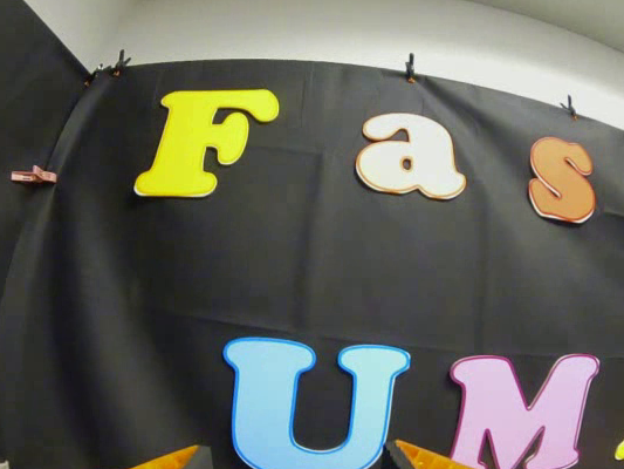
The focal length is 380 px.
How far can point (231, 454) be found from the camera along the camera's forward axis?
1.771ft

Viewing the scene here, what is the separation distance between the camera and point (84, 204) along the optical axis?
2.315 ft

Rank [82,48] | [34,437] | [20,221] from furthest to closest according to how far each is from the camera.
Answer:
[82,48] > [20,221] > [34,437]

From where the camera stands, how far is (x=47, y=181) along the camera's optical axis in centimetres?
69.1

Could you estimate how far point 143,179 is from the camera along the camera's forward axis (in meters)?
0.736

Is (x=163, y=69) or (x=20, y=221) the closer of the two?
(x=20, y=221)

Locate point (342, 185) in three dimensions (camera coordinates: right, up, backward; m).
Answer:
(0.061, 0.110, -0.736)

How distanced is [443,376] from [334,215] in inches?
15.56

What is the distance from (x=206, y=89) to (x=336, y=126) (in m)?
0.341

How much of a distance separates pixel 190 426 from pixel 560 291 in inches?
30.73

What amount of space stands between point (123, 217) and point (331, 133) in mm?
486

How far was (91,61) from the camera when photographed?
0.902 meters

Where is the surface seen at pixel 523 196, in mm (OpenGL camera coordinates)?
(466, 107, -730)

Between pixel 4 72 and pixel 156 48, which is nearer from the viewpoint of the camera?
pixel 4 72

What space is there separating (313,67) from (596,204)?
0.798 meters

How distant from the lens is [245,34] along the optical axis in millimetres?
953

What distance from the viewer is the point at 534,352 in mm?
599

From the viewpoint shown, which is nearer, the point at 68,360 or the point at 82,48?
the point at 68,360

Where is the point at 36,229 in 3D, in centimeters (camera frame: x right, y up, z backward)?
(-59.9, 3.2, -66.3)

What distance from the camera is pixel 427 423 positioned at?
0.562m

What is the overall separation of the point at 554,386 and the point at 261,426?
0.572 m

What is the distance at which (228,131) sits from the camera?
2.564 ft

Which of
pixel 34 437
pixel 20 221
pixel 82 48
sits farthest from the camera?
pixel 82 48
